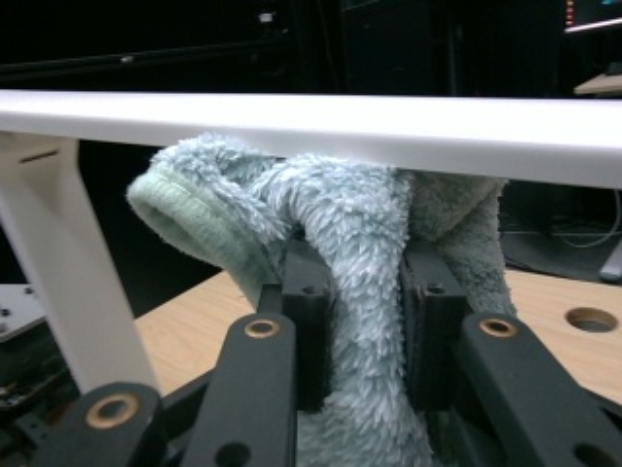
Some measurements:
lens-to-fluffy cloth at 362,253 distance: 83 mm
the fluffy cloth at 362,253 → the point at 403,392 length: 27 mm
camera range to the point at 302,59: 1640 mm
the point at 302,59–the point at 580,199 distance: 1493 mm
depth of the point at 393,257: 84 mm
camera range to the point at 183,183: 88 mm
